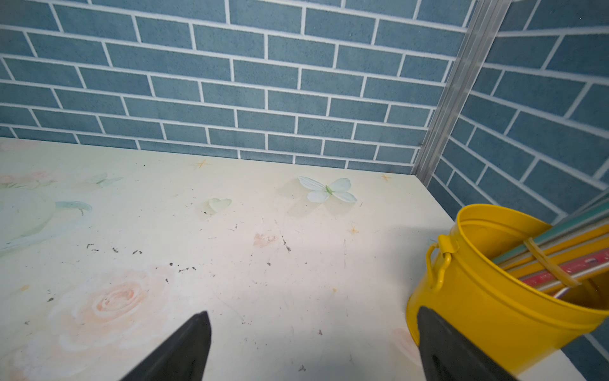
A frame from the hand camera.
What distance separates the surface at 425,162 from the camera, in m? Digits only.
0.500

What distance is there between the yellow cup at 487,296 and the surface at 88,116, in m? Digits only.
0.695

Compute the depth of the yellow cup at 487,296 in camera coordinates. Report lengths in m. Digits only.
0.144

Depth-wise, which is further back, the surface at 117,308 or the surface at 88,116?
surface at 88,116

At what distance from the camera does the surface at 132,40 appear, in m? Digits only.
0.381

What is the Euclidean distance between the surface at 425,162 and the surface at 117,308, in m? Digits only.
0.571

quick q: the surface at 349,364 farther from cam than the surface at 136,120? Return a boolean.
false

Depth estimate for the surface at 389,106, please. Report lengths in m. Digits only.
0.454

